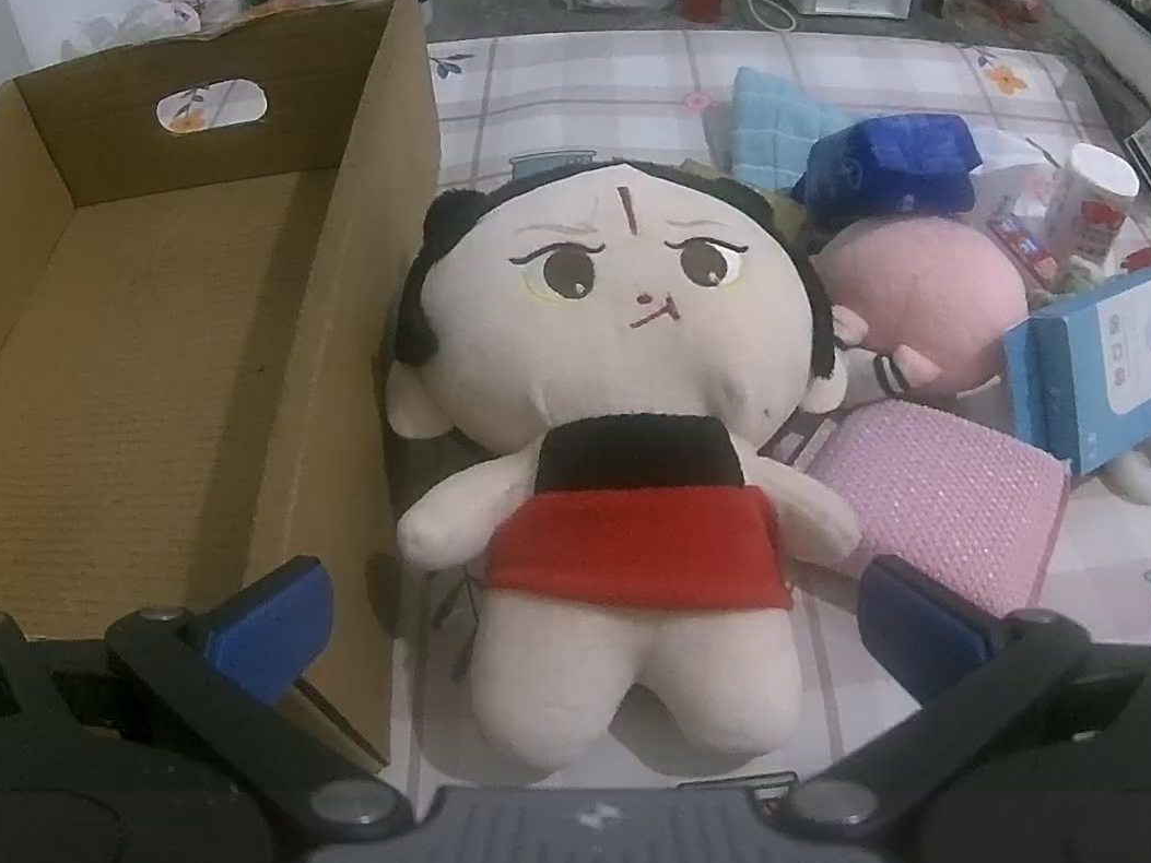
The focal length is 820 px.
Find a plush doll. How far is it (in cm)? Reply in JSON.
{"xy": [621, 326], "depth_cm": 27.1}
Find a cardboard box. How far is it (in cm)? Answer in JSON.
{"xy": [86, 390], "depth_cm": 36.9}
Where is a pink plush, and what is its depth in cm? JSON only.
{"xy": [937, 296], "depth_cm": 32.8}
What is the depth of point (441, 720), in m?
0.272
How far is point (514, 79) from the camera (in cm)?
56.0
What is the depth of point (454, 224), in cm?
30.7
